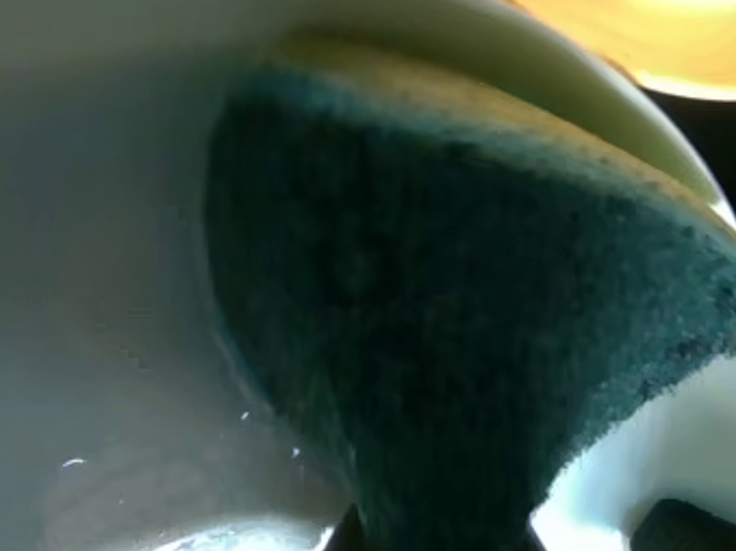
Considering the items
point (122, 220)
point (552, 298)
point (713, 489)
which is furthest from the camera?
point (713, 489)

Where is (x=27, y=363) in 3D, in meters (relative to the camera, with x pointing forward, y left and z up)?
(0.095, 0.044, -0.011)

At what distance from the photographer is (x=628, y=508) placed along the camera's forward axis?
0.427 ft

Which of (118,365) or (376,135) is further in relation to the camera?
(118,365)

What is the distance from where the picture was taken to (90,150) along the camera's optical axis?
8.5 cm

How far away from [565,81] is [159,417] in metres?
0.071

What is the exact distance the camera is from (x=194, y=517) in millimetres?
110

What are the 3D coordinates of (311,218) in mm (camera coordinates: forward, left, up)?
(77, 6, 6)

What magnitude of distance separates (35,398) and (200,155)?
4.0cm

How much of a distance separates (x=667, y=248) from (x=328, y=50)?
0.140 ft

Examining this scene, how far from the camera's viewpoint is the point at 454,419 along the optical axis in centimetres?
7.1

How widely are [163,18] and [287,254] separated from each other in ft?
0.093

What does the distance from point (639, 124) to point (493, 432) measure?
43 millimetres

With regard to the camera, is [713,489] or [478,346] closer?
[478,346]

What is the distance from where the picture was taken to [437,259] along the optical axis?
70 millimetres

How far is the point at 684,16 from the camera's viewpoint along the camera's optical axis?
0.345 ft

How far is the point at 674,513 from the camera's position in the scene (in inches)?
5.00

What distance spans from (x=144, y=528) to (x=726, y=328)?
8.7cm

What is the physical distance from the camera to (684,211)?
7.4cm

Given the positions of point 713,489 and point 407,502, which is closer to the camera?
point 407,502

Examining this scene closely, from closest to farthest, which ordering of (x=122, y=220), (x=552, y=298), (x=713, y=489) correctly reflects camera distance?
(x=552, y=298) → (x=122, y=220) → (x=713, y=489)

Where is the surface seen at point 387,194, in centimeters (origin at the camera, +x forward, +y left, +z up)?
(7.1, -0.2, 0.8)

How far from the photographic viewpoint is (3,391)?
0.314ft
